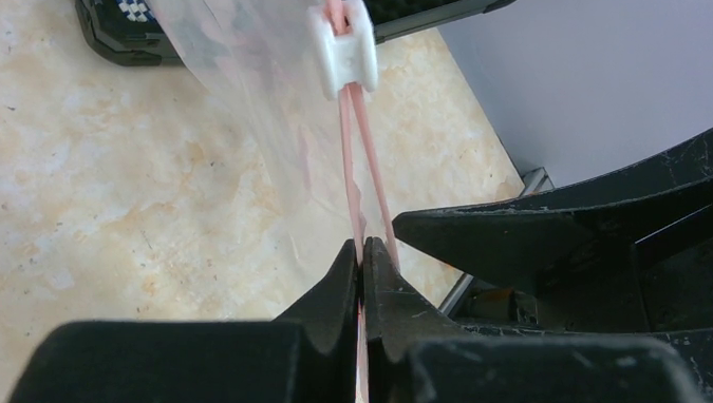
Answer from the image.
Which of the two, the spot at <111, 84> or the spot at <575, 99>, is further from the camera? Use a full sentence.
In terms of distance to the camera, between the spot at <111, 84> and the spot at <575, 99> the larger belongs to the spot at <575, 99>.
Hey, which is nearer the camera, the spot at <25, 13> or the spot at <558, 122>? Use a full sentence.
Between the spot at <25, 13> and the spot at <558, 122>, the one more in the foreground is the spot at <25, 13>.
Could you figure out which of the spot at <585, 20> and the spot at <619, 184> is farther away? Use a full sentence.
Comparing the spot at <585, 20> with the spot at <619, 184>, the object at greater depth is the spot at <585, 20>.
Please determine how far apart the spot at <111, 84> and the spot at <558, 122> are. In metres, please. Use a full sentence.
The Euclidean distance from the spot at <111, 84> to the spot at <558, 122> measures 0.593 meters.
Are the camera and the spot at <427, 166> separated by more than 0.91 meters? Answer yes or no.
no
I want to know how far the spot at <575, 99> is from the spot at <585, 20>. In metres, please. Use a full sentence.
The real-world distance between the spot at <575, 99> and the spot at <585, 20> is approximately 0.111 meters.
Let me check the distance from the spot at <427, 166> to the spot at <25, 13>. In metres, please. Use a full sentence.
The spot at <427, 166> and the spot at <25, 13> sit about 0.417 meters from each other.
